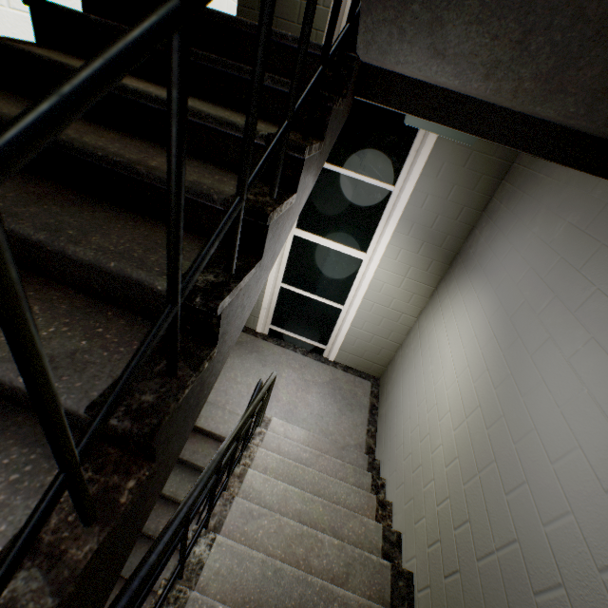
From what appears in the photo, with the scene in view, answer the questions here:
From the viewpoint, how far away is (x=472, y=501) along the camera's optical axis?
1804 millimetres

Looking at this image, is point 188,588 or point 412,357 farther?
point 412,357

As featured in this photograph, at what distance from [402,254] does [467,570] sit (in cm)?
292

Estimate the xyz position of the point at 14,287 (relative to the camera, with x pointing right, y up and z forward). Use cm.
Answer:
(-30, 2, 31)

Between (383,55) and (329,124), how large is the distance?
0.36m

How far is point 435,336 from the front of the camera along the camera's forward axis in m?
3.26

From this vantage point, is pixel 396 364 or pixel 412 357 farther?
pixel 396 364

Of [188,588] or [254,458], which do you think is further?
[254,458]

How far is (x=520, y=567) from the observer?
136cm

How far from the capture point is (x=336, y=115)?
1.47 m

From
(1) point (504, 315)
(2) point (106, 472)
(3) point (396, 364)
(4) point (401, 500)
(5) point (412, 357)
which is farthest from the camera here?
(3) point (396, 364)

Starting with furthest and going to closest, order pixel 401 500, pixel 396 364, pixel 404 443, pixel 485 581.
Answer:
pixel 396 364 > pixel 404 443 > pixel 401 500 > pixel 485 581

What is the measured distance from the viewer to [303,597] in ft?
5.67

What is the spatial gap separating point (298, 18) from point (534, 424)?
3.70 m

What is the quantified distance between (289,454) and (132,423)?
2.71 meters

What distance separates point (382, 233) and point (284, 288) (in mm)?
1662

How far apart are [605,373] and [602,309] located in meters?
0.32

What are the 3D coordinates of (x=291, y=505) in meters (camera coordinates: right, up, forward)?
(-0.10, -1.59, 2.40)

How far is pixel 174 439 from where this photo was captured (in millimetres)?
878

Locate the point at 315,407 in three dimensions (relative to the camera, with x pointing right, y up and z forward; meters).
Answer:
(0.16, -1.37, 4.05)

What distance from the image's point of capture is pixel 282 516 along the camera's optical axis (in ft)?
7.14

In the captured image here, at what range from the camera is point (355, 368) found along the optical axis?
4.82 meters

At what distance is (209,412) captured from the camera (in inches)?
142
